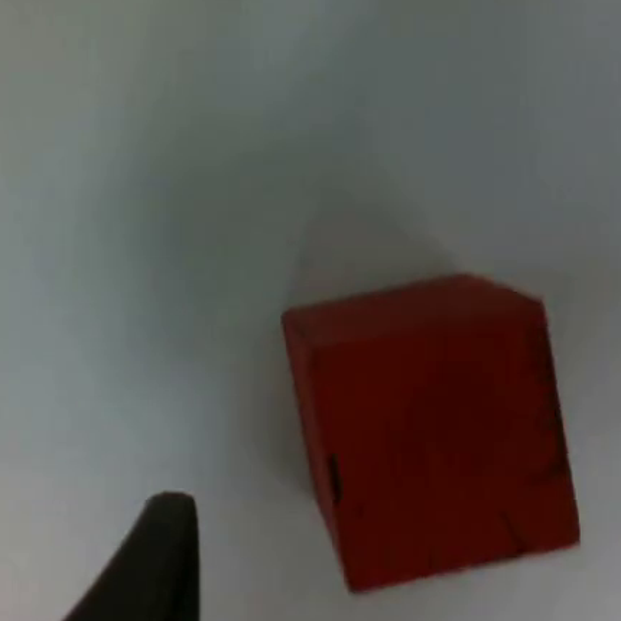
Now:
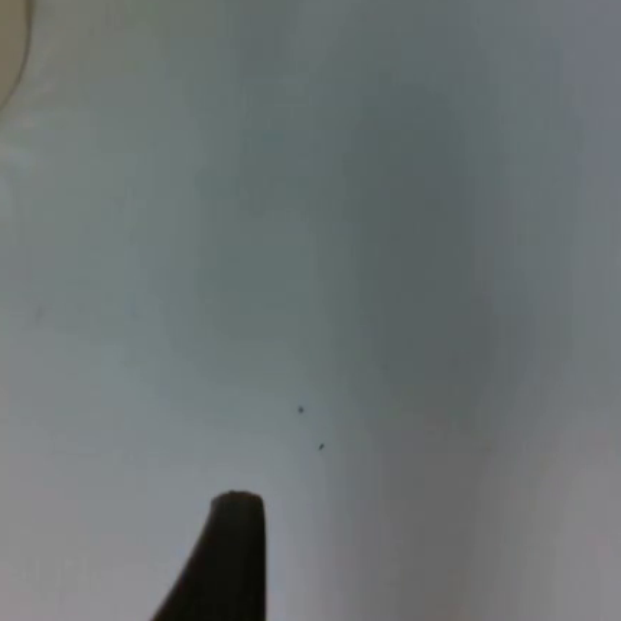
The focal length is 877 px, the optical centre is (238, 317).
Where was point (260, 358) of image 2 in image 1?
[71, 495]
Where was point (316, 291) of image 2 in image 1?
[186, 416]
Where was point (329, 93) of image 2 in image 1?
[299, 105]
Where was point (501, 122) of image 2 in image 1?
[545, 235]
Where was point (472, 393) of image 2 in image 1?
[366, 618]
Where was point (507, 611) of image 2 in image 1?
out of view
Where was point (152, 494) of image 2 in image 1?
out of view
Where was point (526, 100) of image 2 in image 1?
[593, 212]
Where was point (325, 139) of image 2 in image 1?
[269, 181]
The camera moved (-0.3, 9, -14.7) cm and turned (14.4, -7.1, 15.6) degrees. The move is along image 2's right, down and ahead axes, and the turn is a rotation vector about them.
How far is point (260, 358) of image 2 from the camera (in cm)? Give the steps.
Match in image 1: (71, 495)
Lens distortion: small
Corrected for the turn = (71, 495) rotated by (-14.4, 7.1, -15.6) degrees = (260, 764)
Parallax in y = 764 - 358 = 406 px
Pixels from centre = 764 - 317 = 447 px
Depth = (focal length * move down - pixels from centre * move ahead) / parallax = (877 * 9 - 447 * (-14.7)) / 406 = (7893 - (-6570.9)) / 406 = 14463.9 / 406 = 35.6 cm
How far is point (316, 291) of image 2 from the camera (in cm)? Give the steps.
Match in image 1: (186, 416)
Lens distortion: small
Corrected for the turn = (186, 416) rotated by (-14.4, 7.1, -15.6) degrees = (356, 645)
Parallax in y = 645 - 291 = 354 px
Pixels from centre = 645 - 317 = 328 px
Depth = (focal length * move down - pixels from centre * move ahead) / parallax = (877 * 9 - 328 * (-14.7)) / 354 = (7893 - (-4821.6)) / 354 = 12714.6 / 354 = 35.9 cm
